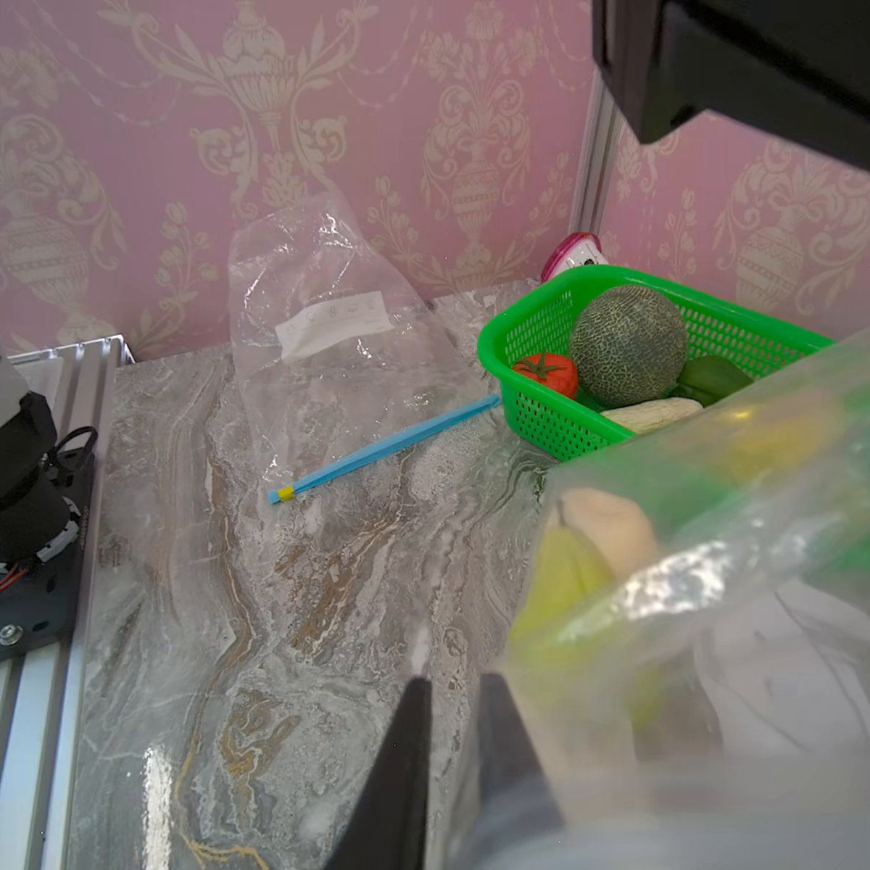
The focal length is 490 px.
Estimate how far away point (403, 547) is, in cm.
43.1
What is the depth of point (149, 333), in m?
0.663
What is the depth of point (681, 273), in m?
0.697
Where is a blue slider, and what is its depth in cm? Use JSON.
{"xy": [423, 430], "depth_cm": 52.4}
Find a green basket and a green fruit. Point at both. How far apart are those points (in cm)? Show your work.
Green basket: at (761, 342), depth ≈ 52.0 cm
Green fruit: at (631, 328), depth ≈ 47.5 cm
Offset across the image ≈ 15.6 cm
Depth offset = 52.0 - 47.5 = 4.5 cm
Total distance = √(offset across the image² + depth offset²) = √(15.6² + 4.5²) = 16.2 cm
